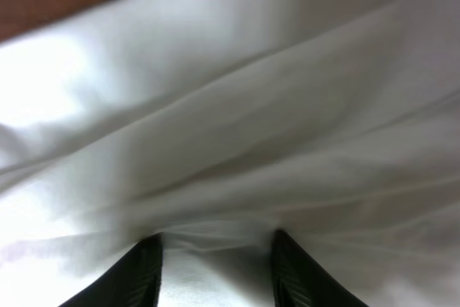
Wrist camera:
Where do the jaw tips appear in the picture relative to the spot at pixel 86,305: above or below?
above
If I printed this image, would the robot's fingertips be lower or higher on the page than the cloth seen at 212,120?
lower
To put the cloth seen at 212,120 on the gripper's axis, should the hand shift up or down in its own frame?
up
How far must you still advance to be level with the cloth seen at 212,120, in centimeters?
roughly 1.8cm
